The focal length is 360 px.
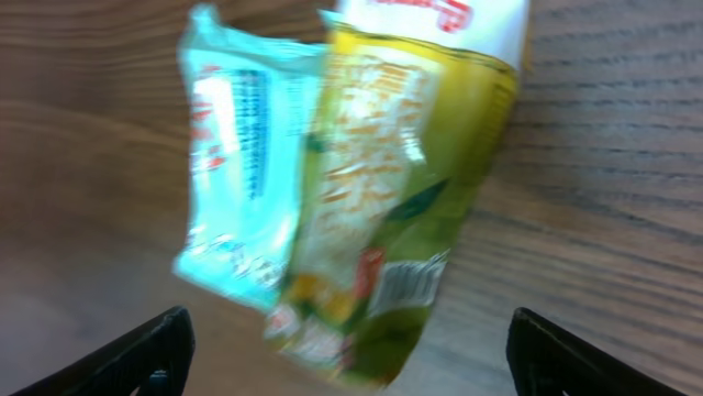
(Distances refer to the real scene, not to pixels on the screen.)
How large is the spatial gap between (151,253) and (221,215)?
102 millimetres

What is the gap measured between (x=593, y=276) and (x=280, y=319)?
10.9 centimetres

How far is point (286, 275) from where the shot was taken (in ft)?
0.379

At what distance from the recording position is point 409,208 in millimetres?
108

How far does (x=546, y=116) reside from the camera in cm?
12.3

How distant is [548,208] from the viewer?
0.416 ft

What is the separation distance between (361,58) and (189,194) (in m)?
0.144

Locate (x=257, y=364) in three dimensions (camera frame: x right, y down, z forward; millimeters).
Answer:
(-51, 95, 200)

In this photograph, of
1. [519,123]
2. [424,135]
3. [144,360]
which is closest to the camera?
[144,360]

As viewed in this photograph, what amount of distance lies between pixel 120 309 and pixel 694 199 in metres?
0.314

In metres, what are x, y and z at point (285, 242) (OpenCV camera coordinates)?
(-0.026, 0.019, 0.145)

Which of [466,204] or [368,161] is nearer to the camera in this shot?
[368,161]

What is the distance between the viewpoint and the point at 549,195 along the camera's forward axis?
12.6cm

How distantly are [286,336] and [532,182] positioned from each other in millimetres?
101

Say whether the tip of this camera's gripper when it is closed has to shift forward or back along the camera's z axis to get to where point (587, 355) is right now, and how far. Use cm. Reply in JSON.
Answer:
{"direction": "back", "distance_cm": 2.9}

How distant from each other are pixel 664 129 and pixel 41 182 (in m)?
0.372

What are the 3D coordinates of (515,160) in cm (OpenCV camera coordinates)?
(6.1, -1.3, 12.9)

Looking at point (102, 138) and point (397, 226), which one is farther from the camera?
point (102, 138)

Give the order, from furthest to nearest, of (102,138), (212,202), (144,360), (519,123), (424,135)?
(102,138), (212,202), (519,123), (424,135), (144,360)

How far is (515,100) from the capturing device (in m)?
0.126

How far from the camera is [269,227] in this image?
5.80 inches

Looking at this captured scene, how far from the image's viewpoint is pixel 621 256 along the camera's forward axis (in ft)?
0.392

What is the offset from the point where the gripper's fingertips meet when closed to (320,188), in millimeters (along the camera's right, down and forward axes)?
(-8, -37, 14)

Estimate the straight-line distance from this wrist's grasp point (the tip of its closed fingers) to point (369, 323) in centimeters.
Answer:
2.1

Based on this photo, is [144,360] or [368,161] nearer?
[144,360]

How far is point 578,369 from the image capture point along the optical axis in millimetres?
66

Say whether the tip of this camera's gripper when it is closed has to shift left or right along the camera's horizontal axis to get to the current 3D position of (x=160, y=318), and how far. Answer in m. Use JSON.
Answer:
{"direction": "left", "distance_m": 0.044}
